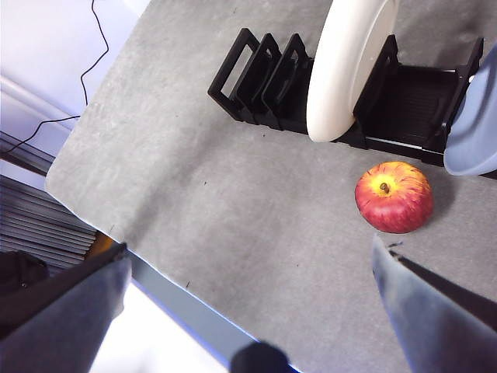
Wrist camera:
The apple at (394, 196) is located 9.6 inches from the end effector's fingertips.
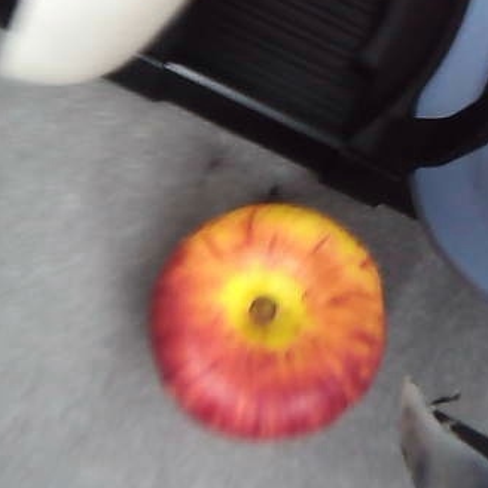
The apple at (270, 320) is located 2.4 inches from the end effector's fingertips.
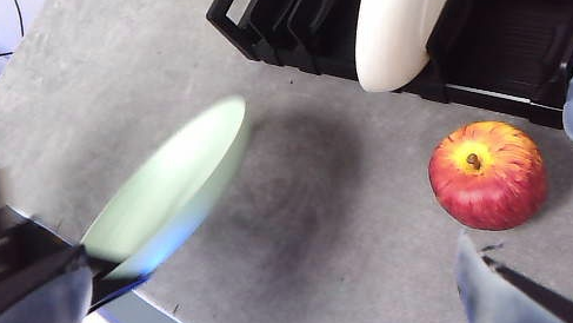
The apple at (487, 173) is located 9.7 inches from the end effector's fingertips.
